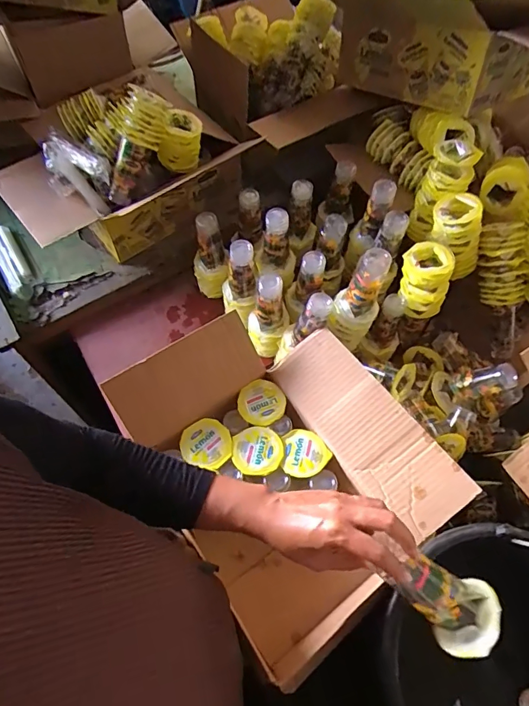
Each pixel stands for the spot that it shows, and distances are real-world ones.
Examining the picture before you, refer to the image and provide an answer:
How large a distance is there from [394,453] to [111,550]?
42.0 centimetres

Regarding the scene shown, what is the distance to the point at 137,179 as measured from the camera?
754 millimetres

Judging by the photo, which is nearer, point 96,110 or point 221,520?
point 221,520

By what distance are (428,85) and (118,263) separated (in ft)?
2.293

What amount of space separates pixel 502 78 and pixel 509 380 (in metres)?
0.566

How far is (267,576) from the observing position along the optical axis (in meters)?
0.686

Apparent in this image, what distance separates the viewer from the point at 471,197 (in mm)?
750

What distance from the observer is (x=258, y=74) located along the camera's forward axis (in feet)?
3.229

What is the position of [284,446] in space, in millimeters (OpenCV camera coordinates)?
(30, 141, 649)

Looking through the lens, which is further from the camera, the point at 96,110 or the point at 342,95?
the point at 342,95

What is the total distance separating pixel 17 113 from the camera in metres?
0.839

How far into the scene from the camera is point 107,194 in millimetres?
771

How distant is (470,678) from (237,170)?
91.4 centimetres

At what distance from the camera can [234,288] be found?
783 mm

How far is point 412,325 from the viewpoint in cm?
81.6

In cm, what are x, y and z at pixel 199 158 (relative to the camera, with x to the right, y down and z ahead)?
(-12.4, -37.0, 82.2)

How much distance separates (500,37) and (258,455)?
2.586 feet

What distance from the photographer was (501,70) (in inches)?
30.80

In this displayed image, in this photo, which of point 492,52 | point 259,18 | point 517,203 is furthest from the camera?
point 259,18

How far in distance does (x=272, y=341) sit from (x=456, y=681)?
1.799 ft

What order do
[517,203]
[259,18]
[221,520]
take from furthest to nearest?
1. [259,18]
2. [517,203]
3. [221,520]

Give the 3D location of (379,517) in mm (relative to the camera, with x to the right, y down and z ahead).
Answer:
(105, 151, 396)

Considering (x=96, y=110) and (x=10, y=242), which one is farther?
(x=10, y=242)
